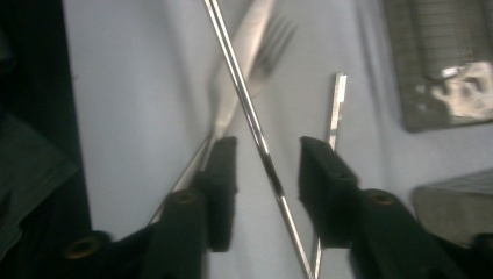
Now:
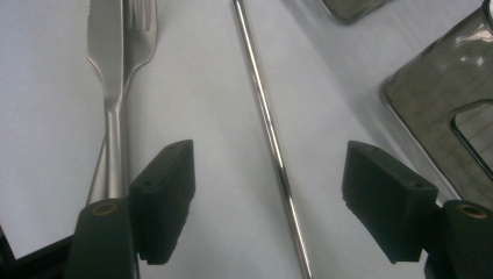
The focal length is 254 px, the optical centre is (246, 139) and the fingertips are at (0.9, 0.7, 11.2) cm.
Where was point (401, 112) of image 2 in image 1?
[419, 217]
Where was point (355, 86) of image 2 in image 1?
[395, 182]
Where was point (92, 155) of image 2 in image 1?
[186, 158]
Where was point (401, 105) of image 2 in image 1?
[422, 213]
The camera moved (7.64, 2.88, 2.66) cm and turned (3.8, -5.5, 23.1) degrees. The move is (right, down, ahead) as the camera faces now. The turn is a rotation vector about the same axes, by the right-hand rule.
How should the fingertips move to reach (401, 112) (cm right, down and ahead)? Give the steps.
Match in image 1: (419, 217)
Lens distortion: small
Corrected for the turn = (419, 217) rotated by (-3.8, 5.5, -23.1) degrees = (482, 155)
Shift in x = 482 - 401 = 81 px
Pixels from centre = 482 - 246 = 236 px
Depth = (focal length × move right - pixels from centre × move ahead) / shift = (254 × 7.64 - 236 × 2.66) / 81 = (1940.56 - 627.76) / 81 = 1312.8 / 81 = 16.2 cm
Right of the camera = (x - centre x) × depth / focal length = (401 - 246) × 16.2 / 254 = 9.9 cm
Down from the camera = (y - centre y) × depth / focal length = (112 - 139) × 16.2 / 254 = -1.7 cm
From the fingertips = (right, down, depth) - fingertips = (9.9, -1.7, 16.2) - (0.9, 0.7, 11.2) = (9.0, -2.4, 5.0) cm
Between the fingers? no
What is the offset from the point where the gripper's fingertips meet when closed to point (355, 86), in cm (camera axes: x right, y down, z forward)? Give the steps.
Match in image 1: (395, 182)
Lens distortion: small
Corrected for the turn = (395, 182) rotated by (-3.8, 5.5, -23.1) degrees = (439, 131)
Shift in x = 439 - 355 = 84 px
Pixels from centre = 439 - 246 = 193 px
Depth = (focal length × move right - pixels from centre × move ahead) / shift = (254 × 7.64 - 193 × 2.66) / 84 = (1940.56 - 513.38) / 84 = 1427.18 / 84 = 17.0 cm
Right of the camera = (x - centre x) × depth / focal length = (355 - 246) × 17.0 / 254 = 7.3 cm
Down from the camera = (y - centre y) × depth / focal length = (86 - 139) × 17.0 / 254 = -3.5 cm
From the fingertips = (right, down, depth) - fingertips = (7.3, -3.5, 17.0) - (0.9, 0.7, 11.2) = (6.4, -4.2, 5.8) cm
Between the fingers? no
